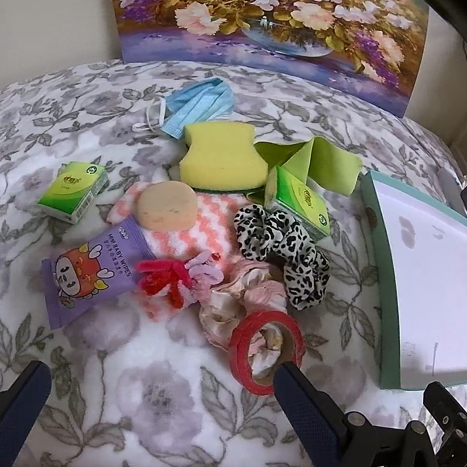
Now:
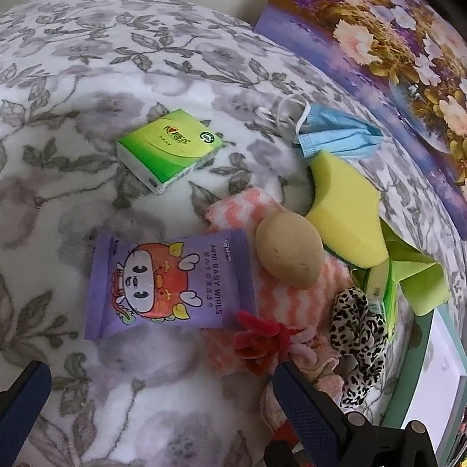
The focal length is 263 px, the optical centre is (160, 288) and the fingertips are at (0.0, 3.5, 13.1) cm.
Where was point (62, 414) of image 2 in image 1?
[59, 397]
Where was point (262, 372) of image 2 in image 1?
[183, 304]
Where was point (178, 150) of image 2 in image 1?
[74, 188]
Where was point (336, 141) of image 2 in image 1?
[191, 111]
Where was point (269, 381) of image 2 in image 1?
[199, 311]
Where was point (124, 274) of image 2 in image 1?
[57, 276]
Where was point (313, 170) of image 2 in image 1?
[187, 143]
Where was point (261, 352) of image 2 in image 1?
[163, 286]
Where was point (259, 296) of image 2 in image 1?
[159, 251]
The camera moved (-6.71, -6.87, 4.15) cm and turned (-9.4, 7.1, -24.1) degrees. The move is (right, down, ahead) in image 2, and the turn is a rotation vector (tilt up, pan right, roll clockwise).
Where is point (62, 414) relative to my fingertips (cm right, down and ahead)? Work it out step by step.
Match in image 1: (59, 397)
Lens distortion: too large to triangulate
Depth by eye ~ 14.7 cm
Right of the camera ~ -6.3 cm
Down from the camera ~ 8.1 cm
Offset = (right, down, depth) - fingertips = (-6.3, 8.1, 14.7) - (0.0, 3.5, 13.1) = (-6.3, 4.6, 1.6) cm
Between the fingers? no
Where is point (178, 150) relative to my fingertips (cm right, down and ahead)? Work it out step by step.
Match in image 1: (74, 188)
Lens distortion: too large to triangulate
Depth by eye ~ 16.0 cm
Right of the camera ~ 1.2 cm
Down from the camera ~ -9.4 cm
Offset = (right, down, depth) - fingertips = (1.2, -9.4, 16.0) - (0.0, 3.5, 13.1) = (1.2, -12.9, 2.9) cm
Between the fingers? no
